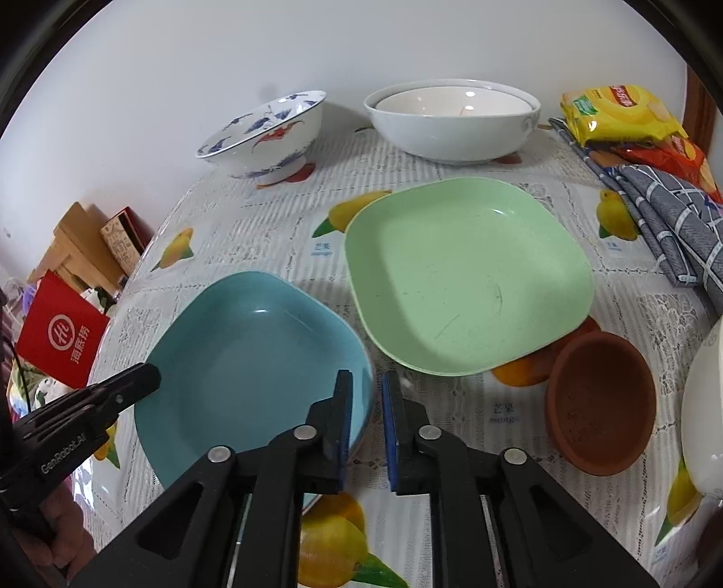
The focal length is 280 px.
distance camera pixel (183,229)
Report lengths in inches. 12 in
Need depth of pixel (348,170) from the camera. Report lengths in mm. 283 mm
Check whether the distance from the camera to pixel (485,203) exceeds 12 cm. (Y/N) Y
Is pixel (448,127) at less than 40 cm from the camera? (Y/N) Y
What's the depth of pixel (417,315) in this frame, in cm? 17 cm
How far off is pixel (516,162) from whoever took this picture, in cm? 24 cm
